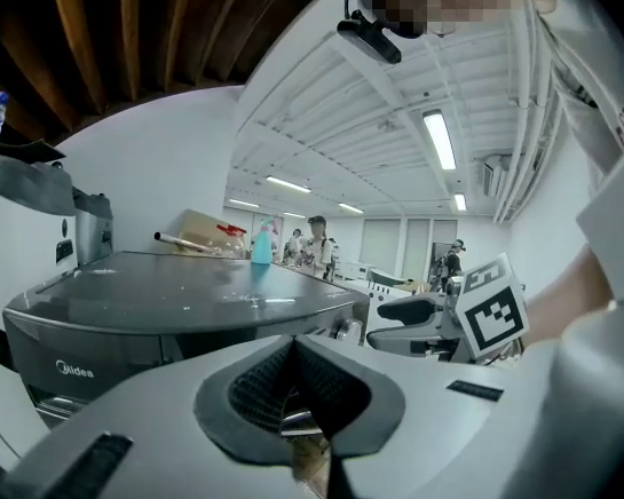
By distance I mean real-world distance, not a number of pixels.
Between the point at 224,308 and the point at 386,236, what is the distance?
5.670m

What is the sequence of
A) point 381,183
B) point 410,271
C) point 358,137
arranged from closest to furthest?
point 358,137
point 381,183
point 410,271

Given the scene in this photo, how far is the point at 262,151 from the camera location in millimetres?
3000

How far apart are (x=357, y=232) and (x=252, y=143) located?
4.026 m

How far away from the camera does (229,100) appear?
4.358 feet

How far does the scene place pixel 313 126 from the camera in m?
2.200

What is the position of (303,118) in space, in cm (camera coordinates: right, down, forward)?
(-7.6, -178.8, 203.1)

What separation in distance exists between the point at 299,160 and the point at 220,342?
12.016ft

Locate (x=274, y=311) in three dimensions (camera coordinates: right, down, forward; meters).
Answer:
(-0.051, 0.086, 0.225)

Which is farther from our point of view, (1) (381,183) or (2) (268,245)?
(1) (381,183)

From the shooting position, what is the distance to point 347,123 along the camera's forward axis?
2057 millimetres

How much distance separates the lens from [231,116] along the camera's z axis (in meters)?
1.417

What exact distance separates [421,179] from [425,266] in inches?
113.30

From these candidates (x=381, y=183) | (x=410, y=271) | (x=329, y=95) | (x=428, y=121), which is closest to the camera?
(x=428, y=121)

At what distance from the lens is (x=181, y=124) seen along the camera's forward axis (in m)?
1.059

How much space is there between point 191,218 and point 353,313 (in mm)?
1461

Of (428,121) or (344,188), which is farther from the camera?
(344,188)

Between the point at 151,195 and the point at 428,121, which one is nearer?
the point at 151,195

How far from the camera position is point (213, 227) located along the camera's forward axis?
1368mm

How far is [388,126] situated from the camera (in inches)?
59.68

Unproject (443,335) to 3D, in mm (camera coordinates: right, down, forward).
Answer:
(144, 92, 154)

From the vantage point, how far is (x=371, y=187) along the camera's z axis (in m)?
4.158

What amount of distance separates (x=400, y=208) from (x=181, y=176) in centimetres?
531.8
